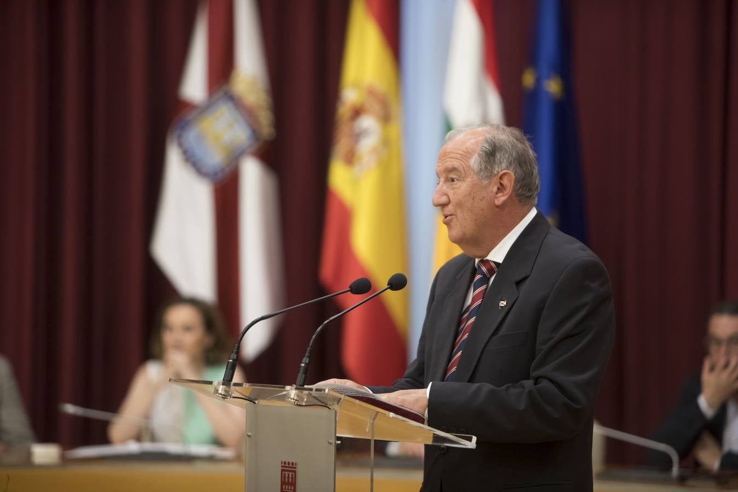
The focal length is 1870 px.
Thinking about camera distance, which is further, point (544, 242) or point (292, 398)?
point (544, 242)

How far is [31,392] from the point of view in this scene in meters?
12.3

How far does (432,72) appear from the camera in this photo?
1145cm

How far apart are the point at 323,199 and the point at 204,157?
0.87 meters

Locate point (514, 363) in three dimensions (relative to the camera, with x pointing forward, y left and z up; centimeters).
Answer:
(490, -38, -31)

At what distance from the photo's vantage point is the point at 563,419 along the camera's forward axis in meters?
4.61

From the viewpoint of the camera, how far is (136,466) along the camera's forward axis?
8.02 meters

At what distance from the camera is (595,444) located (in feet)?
29.1

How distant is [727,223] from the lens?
11125mm

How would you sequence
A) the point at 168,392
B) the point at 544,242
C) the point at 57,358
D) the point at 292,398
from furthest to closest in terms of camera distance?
the point at 57,358 > the point at 168,392 > the point at 544,242 > the point at 292,398

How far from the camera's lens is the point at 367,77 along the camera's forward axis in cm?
1136

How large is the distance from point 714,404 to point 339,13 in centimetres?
420

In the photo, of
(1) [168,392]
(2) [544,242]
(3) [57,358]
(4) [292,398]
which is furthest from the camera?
(3) [57,358]

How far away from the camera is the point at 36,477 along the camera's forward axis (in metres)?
7.73

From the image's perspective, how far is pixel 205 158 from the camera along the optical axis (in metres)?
12.0

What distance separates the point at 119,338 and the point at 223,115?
163 centimetres

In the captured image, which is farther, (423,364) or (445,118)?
(445,118)

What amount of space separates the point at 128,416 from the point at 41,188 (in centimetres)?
249

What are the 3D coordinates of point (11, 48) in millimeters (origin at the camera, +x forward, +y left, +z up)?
(12320, 2354, 1302)

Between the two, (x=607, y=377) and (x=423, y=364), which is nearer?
(x=423, y=364)

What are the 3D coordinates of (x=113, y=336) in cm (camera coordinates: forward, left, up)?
(1235, 169, -60)

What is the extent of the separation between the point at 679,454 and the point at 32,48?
5.21 m

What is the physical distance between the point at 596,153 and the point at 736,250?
3.75ft
